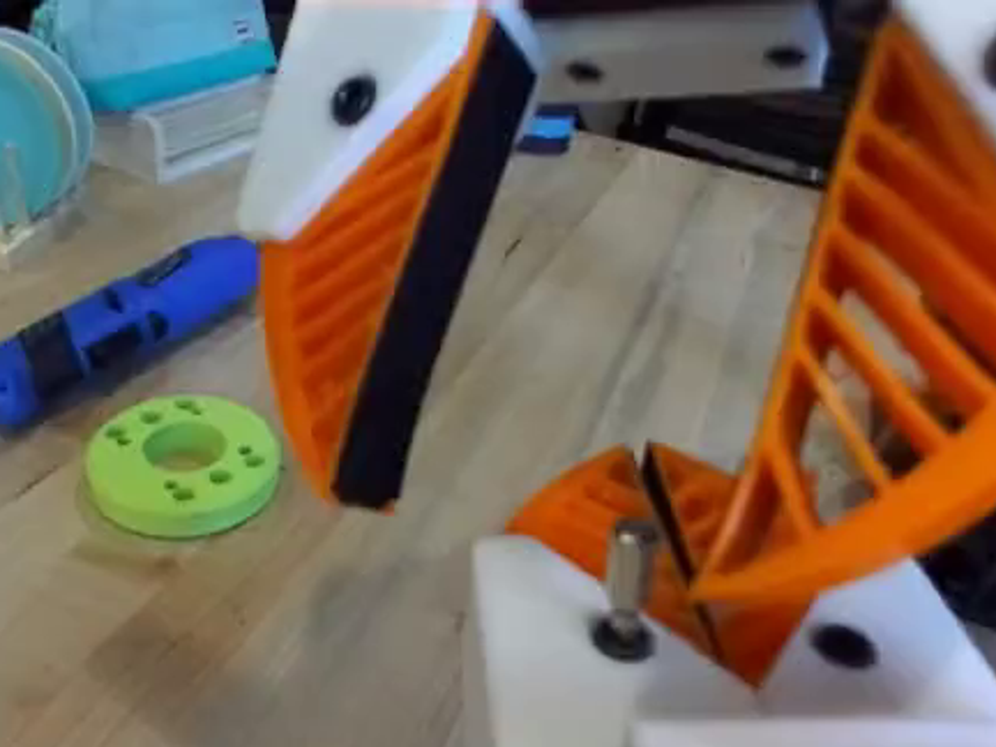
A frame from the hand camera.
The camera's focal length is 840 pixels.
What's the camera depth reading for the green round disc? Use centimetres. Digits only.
41.6
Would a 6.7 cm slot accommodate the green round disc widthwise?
no
